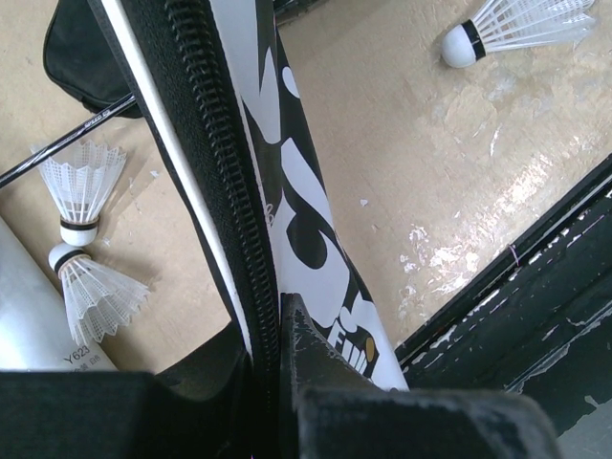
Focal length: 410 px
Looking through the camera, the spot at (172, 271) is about 33.0 cm away.
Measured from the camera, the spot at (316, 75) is 29.7 cm away.
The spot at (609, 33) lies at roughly 27.1 cm from the camera.
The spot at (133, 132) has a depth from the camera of 31.9 cm.
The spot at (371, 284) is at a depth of 31.2 cm.
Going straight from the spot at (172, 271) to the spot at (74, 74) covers 16.3 cm.
